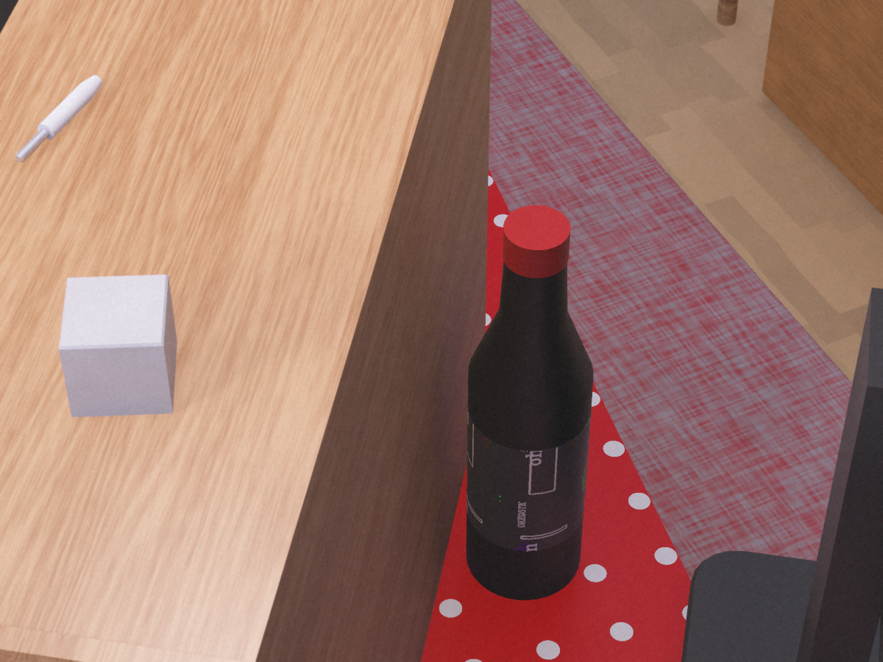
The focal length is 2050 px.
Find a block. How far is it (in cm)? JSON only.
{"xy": [118, 346], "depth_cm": 66.3}
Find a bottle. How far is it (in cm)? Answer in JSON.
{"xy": [528, 420], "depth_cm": 96.1}
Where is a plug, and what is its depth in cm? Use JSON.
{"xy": [61, 115], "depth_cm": 78.9}
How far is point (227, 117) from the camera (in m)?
0.799
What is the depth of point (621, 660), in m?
1.031
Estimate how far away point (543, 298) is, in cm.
92.6
